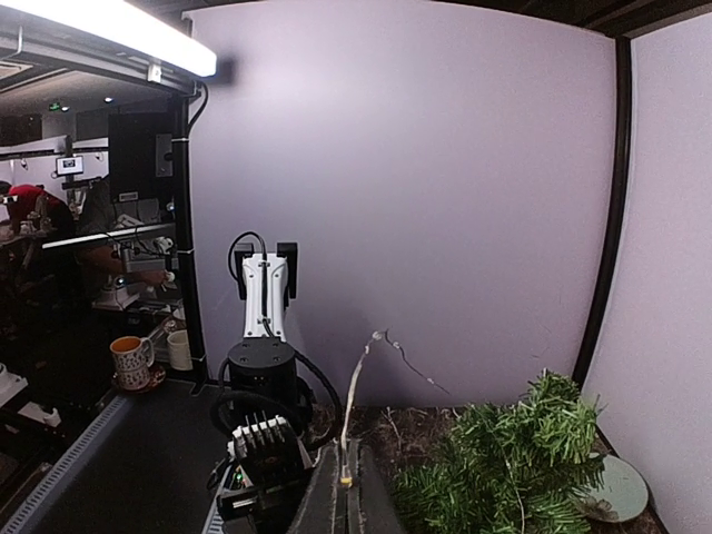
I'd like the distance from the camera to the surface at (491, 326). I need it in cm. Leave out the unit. 86.6
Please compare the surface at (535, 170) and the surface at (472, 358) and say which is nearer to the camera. surface at (535, 170)
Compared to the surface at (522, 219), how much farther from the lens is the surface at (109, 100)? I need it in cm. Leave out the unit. 293.7
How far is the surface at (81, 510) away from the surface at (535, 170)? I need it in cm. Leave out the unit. 114.8
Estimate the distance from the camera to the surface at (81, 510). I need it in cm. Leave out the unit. 48.1
